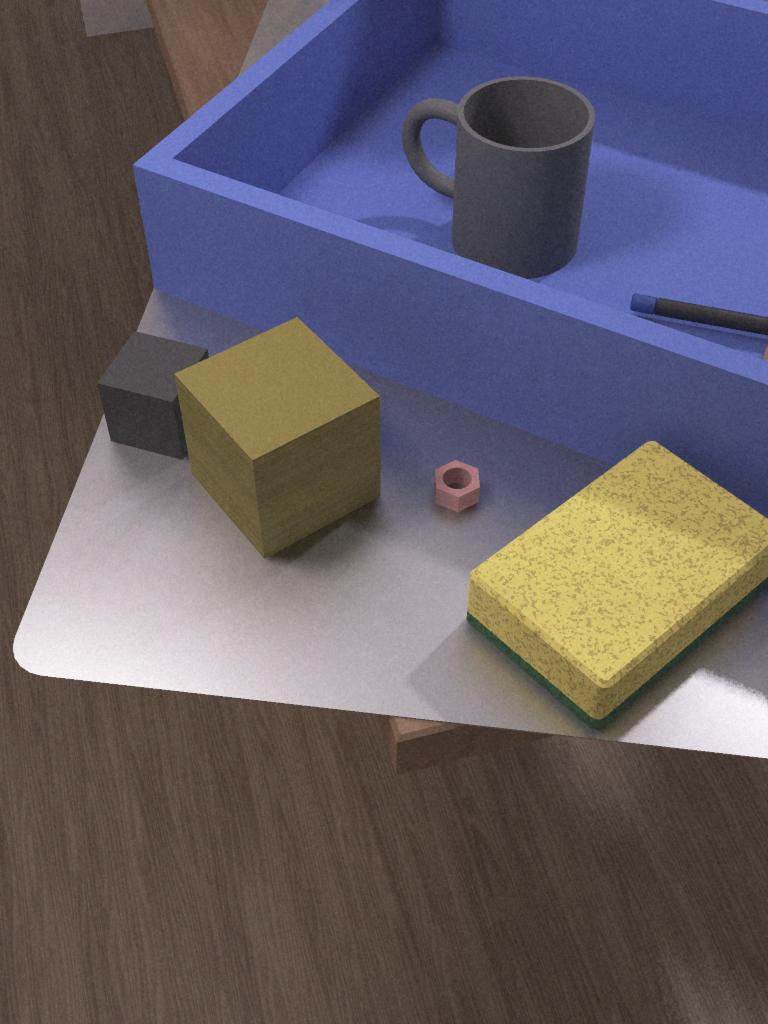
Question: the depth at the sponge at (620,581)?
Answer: 49.1 cm, roughly.

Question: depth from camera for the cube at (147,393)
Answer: 55.4 cm, roughly.

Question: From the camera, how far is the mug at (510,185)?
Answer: Around 61.6 cm.

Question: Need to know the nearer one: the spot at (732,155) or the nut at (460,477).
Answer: Looks like the nut at (460,477).

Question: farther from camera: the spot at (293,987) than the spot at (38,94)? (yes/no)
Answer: No.

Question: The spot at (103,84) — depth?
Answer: Maybe 213.0 cm.

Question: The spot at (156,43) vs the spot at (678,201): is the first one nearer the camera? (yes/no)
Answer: No.

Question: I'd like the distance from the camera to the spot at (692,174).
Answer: It's 72.0 cm away.

